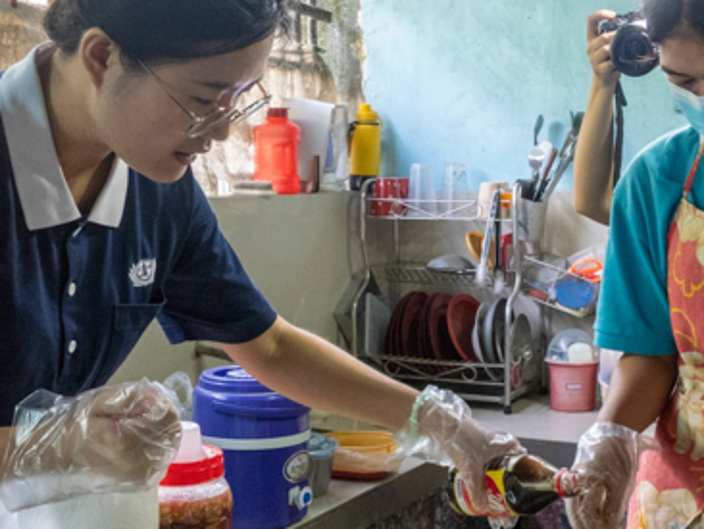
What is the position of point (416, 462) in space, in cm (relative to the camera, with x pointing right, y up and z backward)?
(18, -56, -299)

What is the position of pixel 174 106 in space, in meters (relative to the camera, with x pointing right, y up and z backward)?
(-0.23, 0.20, -1.40)

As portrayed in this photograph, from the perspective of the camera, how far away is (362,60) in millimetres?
4064

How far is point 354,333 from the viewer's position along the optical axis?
3748mm

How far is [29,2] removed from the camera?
271 cm

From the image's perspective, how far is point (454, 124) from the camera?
153 inches

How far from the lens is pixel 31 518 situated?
1.33m

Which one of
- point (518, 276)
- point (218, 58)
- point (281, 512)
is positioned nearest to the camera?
point (218, 58)

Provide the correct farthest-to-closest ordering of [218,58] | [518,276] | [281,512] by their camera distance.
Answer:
[518,276], [281,512], [218,58]

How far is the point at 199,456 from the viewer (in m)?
1.48

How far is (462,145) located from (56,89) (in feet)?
8.30

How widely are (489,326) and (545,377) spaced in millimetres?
431

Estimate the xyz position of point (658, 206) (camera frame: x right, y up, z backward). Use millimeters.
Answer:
(515, 97, -1792)

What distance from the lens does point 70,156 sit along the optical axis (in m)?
1.52

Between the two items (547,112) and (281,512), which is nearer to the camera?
(281,512)

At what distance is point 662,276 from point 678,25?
0.43m

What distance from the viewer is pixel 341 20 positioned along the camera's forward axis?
4055 millimetres

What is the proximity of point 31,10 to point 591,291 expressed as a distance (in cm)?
190

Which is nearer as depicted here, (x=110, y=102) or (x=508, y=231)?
(x=110, y=102)

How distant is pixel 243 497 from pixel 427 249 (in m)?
1.68

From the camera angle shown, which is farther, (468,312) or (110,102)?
(468,312)

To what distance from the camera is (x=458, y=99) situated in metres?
3.89

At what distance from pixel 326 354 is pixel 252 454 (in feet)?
2.09
